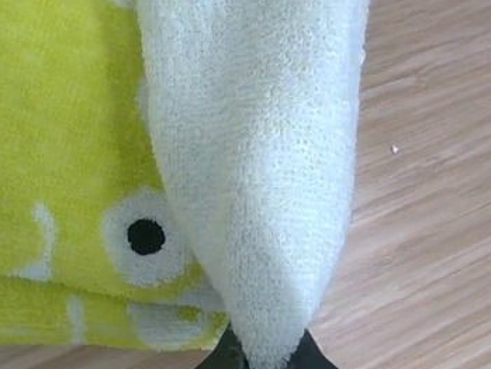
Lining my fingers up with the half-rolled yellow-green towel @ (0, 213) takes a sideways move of 6 cm to the left.
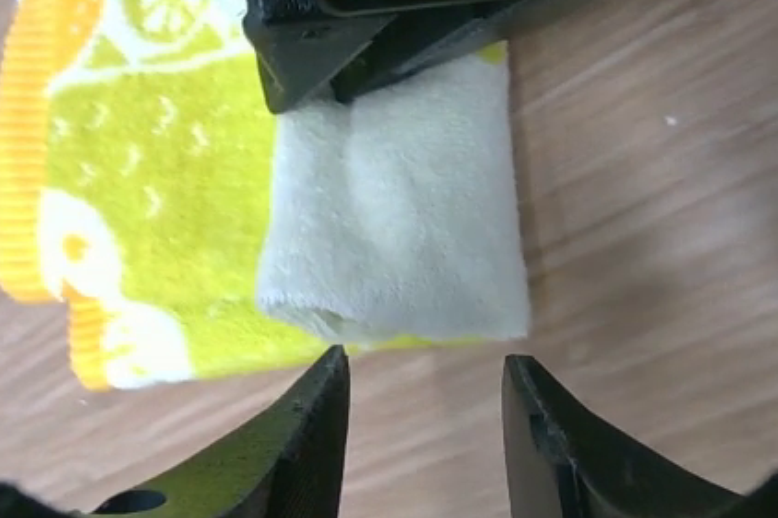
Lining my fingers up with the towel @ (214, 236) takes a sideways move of 6 cm to the left.
